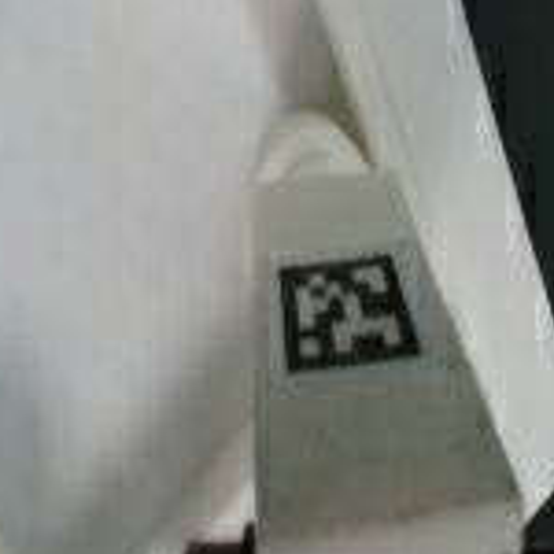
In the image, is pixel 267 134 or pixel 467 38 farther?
pixel 267 134

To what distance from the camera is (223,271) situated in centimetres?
16.5

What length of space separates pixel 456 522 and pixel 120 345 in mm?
120

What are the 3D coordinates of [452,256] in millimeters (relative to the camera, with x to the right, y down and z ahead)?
(44, -3, 142)

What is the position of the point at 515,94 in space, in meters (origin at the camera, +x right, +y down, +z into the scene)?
(0.069, -0.030, 0.164)

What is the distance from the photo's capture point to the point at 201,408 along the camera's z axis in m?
0.17

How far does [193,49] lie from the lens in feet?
0.52

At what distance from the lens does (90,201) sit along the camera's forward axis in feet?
0.53

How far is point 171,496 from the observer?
0.17m

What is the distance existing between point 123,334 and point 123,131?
31mm

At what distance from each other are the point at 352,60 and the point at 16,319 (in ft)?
0.32

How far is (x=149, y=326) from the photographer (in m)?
0.17

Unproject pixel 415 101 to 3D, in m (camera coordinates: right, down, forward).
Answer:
(0.033, -0.024, 0.136)

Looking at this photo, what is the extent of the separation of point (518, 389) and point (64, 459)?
0.12 m

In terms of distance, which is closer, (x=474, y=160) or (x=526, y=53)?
(x=474, y=160)

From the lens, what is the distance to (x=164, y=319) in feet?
0.54

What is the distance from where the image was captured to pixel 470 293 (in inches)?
5.65

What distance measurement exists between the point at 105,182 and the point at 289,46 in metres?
0.05

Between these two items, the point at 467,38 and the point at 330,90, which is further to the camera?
the point at 330,90

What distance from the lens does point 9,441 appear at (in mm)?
169

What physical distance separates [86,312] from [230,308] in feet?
0.13
